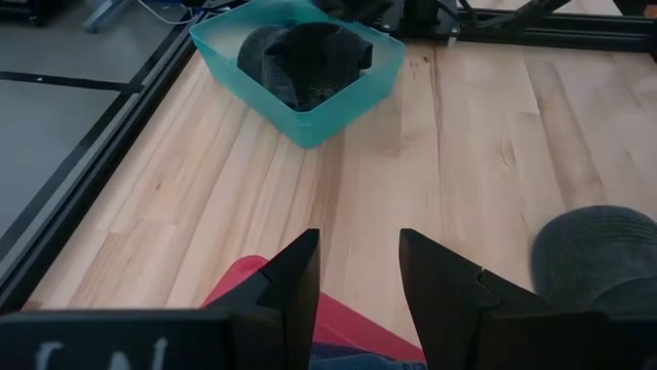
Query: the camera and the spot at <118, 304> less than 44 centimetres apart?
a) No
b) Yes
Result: b
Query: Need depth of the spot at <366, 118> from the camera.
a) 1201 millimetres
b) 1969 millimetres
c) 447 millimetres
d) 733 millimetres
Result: c
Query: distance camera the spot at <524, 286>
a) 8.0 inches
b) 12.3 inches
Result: b
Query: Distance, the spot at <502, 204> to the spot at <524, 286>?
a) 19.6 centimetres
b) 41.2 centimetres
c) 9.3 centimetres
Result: c
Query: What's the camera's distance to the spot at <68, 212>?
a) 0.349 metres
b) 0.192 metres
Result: a
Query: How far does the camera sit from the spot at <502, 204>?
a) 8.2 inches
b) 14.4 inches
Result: b
